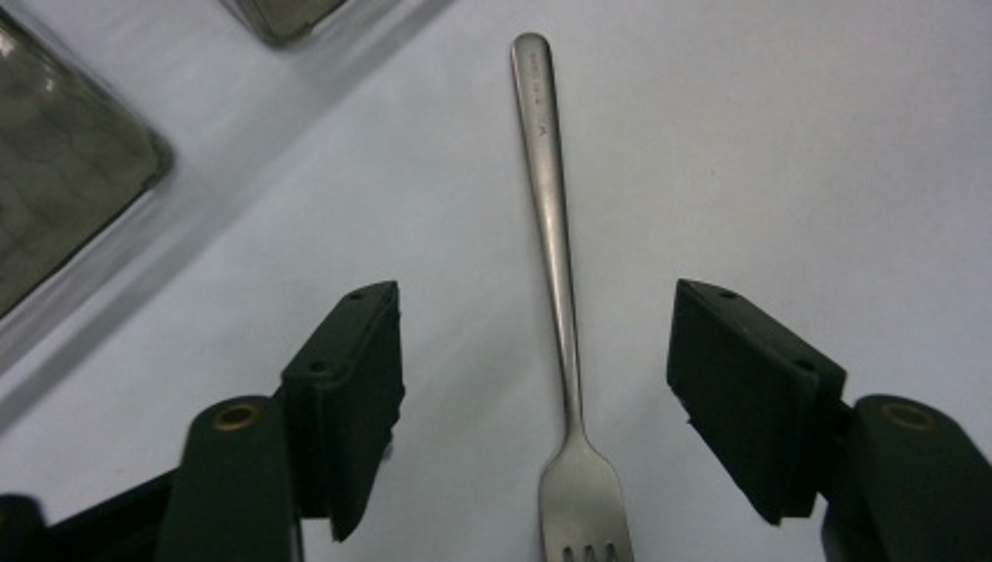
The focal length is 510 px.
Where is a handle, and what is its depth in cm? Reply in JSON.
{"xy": [532, 52], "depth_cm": 16.9}
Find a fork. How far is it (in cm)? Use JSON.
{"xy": [583, 513], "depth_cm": 13.9}
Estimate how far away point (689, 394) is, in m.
0.10
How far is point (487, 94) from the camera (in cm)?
16.7
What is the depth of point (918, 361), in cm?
15.4
